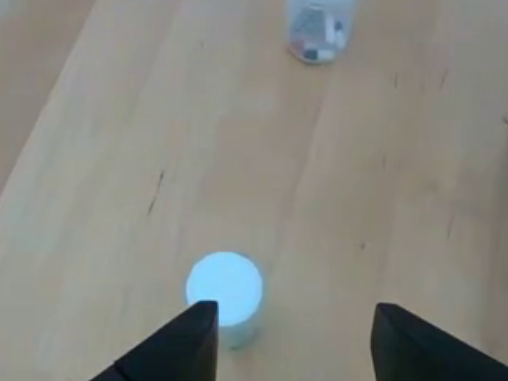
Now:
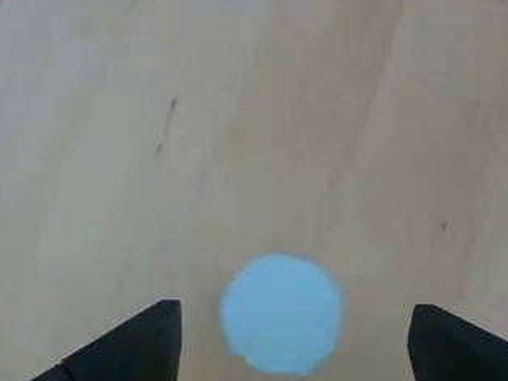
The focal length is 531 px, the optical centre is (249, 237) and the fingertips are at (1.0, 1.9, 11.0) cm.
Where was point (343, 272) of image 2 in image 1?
[290, 283]
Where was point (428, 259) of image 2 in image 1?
[353, 270]
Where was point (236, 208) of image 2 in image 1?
[208, 245]
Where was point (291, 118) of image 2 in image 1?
[246, 177]
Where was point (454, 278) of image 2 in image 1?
[374, 283]
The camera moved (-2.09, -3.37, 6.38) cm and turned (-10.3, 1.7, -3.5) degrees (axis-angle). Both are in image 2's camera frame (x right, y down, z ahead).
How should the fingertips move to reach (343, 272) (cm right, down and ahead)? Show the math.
In image 1: (290, 283)
Lens distortion: small
Corrected for the turn = (290, 283) rotated by (10.3, -1.7, 3.5) degrees = (274, 189)
Parallax in y = 189 - 272 = -83 px
Pixels from centre = 189 - 237 = -48 px
Depth = (focal length * move down - pixels from centre * move ahead) / parallax = (531 * (-3.37) - (-48) * 6.38) / (-83) = (-1789.47 - (-306.24)) / (-83) = -1483.23 / (-83) = 17.9 cm
Right of the camera = (x - centre x) * depth / focal length = (343 - 249) * 17.9 / 531 = 3.2 cm
Down from the camera = (y - centre y) * depth / focal length = (272 - 237) * 17.9 / 531 = 1.2 cm
From the fingertips = (right, down, depth) - fingertips = (3.2, 1.2, 17.9) - (1.0, 1.9, 11.0) = (2.2, -0.7, 6.9) cm
Between the fingers? no
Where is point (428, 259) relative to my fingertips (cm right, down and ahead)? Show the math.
In image 1: (353, 270)
Lens distortion: small
Corrected for the turn = (353, 270) rotated by (10.3, -1.7, 3.5) degrees = (338, 180)
Parallax in x = 338 - 428 = -90 px
Pixels from centre = 338 - 249 = 89 px
Depth = (focal length * move right - pixels from centre * move ahead) / parallax = (531 * (-2.09) - 89 * 6.38) / (-90) = (-1109.79 - 567.82) / (-90) = -1677.61 / (-90) = 18.6 cm
Right of the camera = (x - centre x) * depth / focal length = (428 - 249) * 18.6 / 531 = 6.3 cm
Down from the camera = (y - centre y) * depth / focal length = (259 - 237) * 18.6 / 531 = 0.8 cm
From the fingertips = (right, down, depth) - fingertips = (6.3, 0.8, 18.6) - (1.0, 1.9, 11.0) = (5.3, -1.1, 7.6) cm
Between the fingers? no
